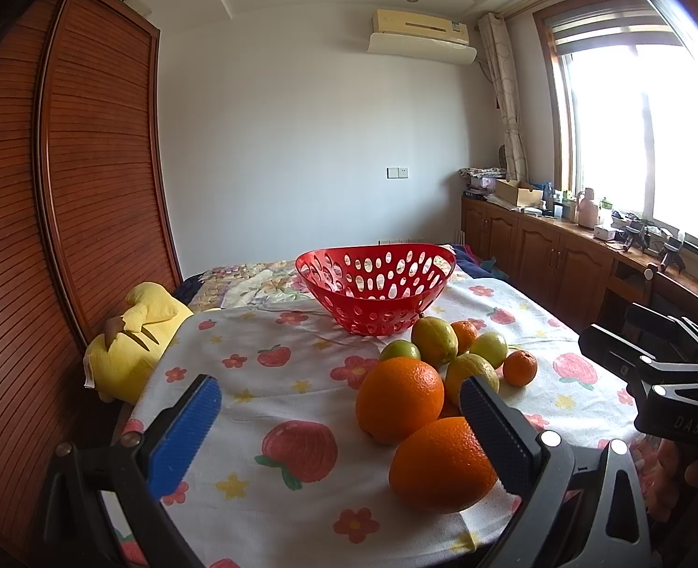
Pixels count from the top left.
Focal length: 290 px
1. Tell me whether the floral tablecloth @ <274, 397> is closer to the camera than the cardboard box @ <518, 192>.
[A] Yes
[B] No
[A] Yes
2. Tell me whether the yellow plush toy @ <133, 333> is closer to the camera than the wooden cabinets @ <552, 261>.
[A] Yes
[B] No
[A] Yes
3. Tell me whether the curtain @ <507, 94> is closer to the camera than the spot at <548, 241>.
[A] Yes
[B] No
[B] No
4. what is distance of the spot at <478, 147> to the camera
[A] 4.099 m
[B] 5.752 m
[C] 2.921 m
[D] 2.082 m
[D] 2.082 m
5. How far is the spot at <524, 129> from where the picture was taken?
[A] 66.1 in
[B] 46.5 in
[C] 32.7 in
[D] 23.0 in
[A] 66.1 in
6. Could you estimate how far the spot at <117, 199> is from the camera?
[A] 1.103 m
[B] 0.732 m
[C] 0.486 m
[B] 0.732 m
